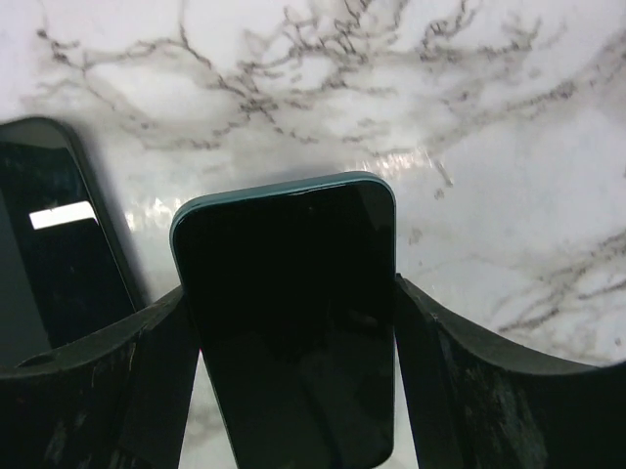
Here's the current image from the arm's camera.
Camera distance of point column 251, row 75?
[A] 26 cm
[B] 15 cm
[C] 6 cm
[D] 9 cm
[B] 15 cm
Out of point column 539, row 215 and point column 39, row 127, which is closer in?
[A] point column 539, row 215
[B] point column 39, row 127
[B] point column 39, row 127
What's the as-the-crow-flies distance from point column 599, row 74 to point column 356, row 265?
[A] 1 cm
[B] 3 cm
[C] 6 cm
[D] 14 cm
[D] 14 cm
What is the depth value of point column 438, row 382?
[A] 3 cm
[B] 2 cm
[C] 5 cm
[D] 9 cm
[D] 9 cm
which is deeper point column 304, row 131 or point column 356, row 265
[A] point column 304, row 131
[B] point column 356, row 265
[A] point column 304, row 131
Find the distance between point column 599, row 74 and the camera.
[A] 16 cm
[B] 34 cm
[A] 16 cm
